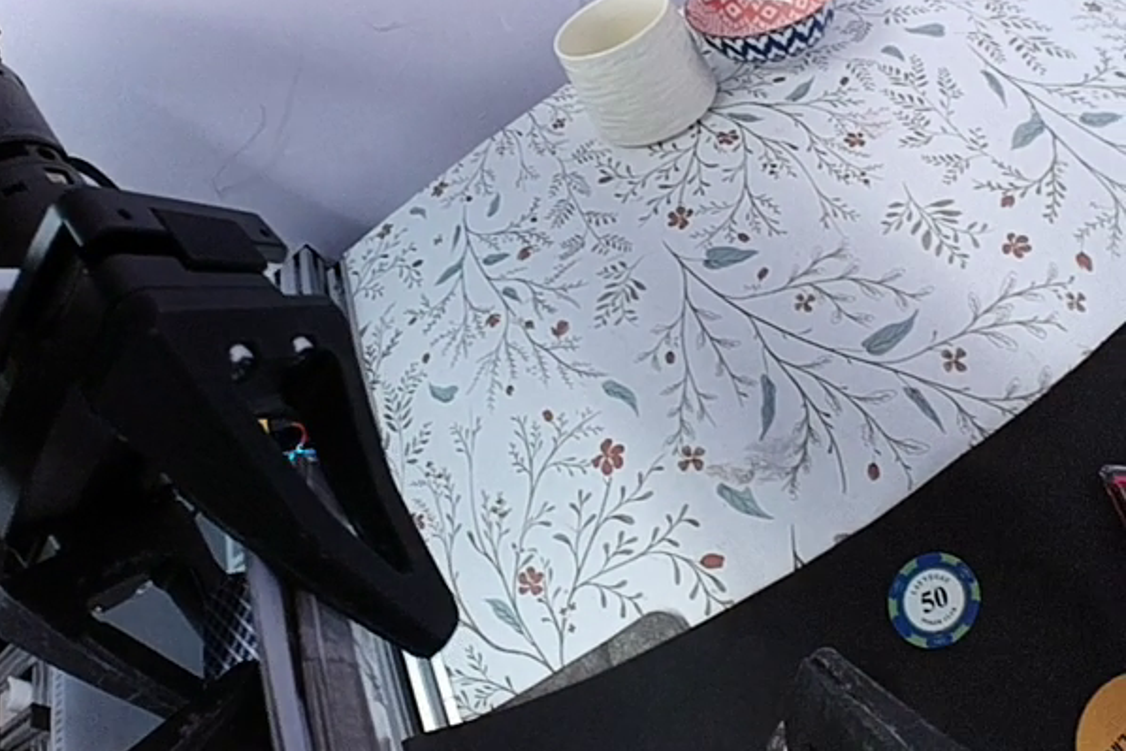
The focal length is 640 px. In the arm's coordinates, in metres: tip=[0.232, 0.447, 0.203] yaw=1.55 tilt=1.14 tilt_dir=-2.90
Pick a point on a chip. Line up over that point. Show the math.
Chip: pixel (934, 595)
Where the gripper would land: (762, 727)
Error right in the picture ≈ 0.081 m
Error up in the picture ≈ 0.038 m
Picture right, in the arm's axes = (cos(yaw), sin(yaw)) = (cos(1.55), sin(1.55)) = (0.021, 1.000)
Picture up, in the arm's axes = (-sin(yaw), cos(yaw)) = (-1.000, 0.021)
Move = error right * picture right + error up * picture up = 0.081 * (0.021, 1.000) + 0.038 * (-1.000, 0.021) = (-0.036, 0.082) m
New position = tip + move = (0.232, 0.447) + (-0.036, 0.082) = (0.196, 0.529) m
Length of the move = sqrt((-0.036)^2 + 0.082^2) = 0.090 m
Already lined up (within 0.02 m)? 0.090 >= 0.02, so no
